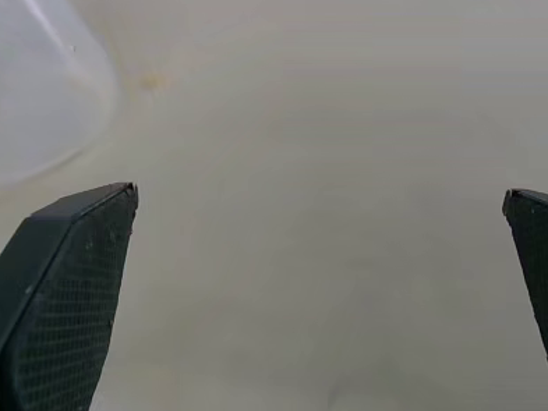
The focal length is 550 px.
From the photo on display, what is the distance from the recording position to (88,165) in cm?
19.8

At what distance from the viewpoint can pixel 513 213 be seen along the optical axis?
100 mm

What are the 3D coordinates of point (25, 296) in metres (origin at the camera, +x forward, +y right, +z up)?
(0.063, -0.028, -0.010)

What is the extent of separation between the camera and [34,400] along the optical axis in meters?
0.064

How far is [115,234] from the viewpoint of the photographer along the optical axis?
0.090m

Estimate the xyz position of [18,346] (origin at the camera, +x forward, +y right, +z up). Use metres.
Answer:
(0.060, -0.027, -0.015)

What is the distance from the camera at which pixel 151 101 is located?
0.215 m

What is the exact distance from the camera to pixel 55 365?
0.068 meters

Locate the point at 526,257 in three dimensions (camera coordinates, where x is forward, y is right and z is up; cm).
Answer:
(9.6, 4.4, -0.9)

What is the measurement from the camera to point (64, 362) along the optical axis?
0.071m

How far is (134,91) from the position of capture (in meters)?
0.218

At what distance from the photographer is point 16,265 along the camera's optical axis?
6.7cm
